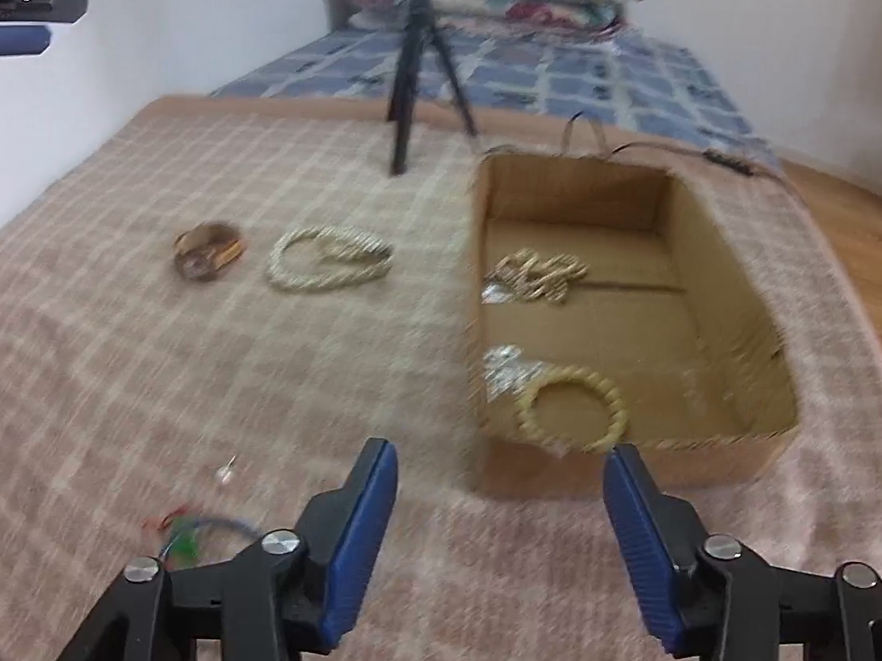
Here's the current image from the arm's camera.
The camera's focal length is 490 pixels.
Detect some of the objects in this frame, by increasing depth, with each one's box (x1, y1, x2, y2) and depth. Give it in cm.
1. brown bracelet: [174, 222, 246, 281], 33.3 cm
2. cardboard box: [471, 153, 797, 498], 34.6 cm
3. gold chain: [489, 248, 589, 304], 35.2 cm
4. white braided necklace: [266, 226, 393, 291], 37.2 cm

